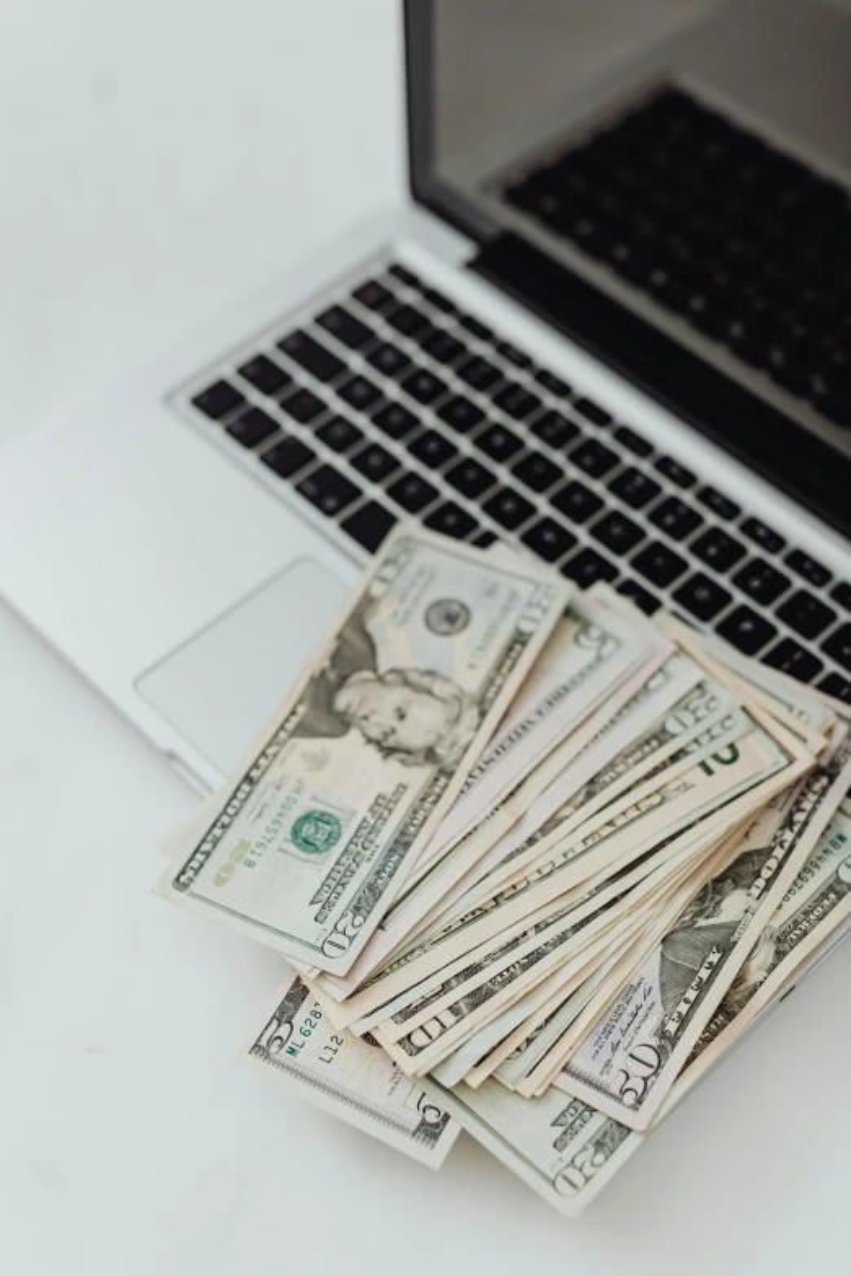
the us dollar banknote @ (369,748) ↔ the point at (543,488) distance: 112 millimetres
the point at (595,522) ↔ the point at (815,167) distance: 132 millimetres
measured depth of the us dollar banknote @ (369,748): 646 millimetres
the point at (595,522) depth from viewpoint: 685 millimetres
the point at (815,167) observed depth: 639 millimetres
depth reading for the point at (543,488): 693 millimetres
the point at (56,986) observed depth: 628 millimetres
